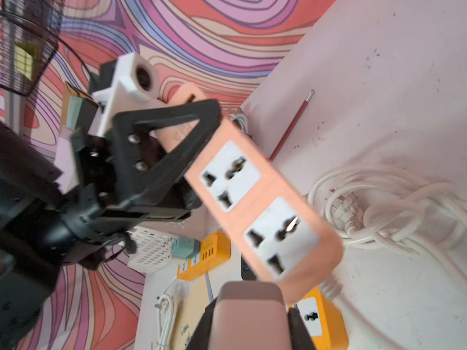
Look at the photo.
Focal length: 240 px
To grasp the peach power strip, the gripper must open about 0.049 meters.
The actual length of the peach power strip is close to 0.108 meters.
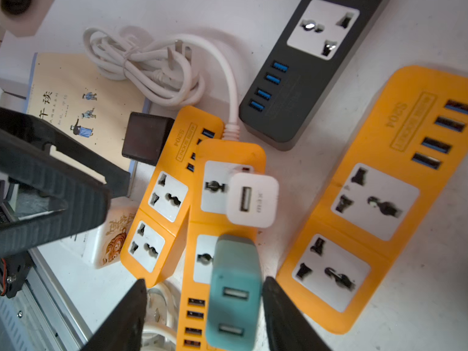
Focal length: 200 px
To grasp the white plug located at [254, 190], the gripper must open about 0.027 meters.
